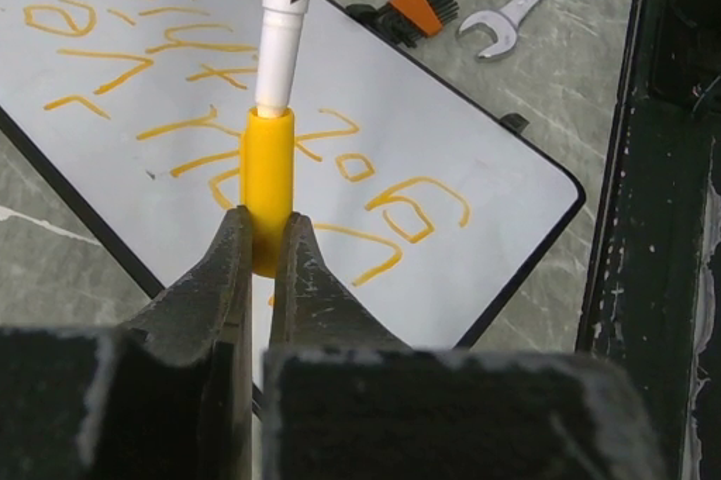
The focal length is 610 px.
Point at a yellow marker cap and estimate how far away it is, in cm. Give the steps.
Location: (266, 140)
Edge pixels: (240, 192), (292, 192)
Size in the image = 292 - 240 = 52 px
Actual size ≈ 1.2 cm
Distance from the camera = focal length · actual size / size in the image = 610 · 1.2 / 52 = 14.1 cm
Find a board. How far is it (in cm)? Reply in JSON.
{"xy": [80, 9], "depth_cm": 36.6}
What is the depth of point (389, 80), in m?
0.433
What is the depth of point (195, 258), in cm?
25.7
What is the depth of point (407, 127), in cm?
39.3
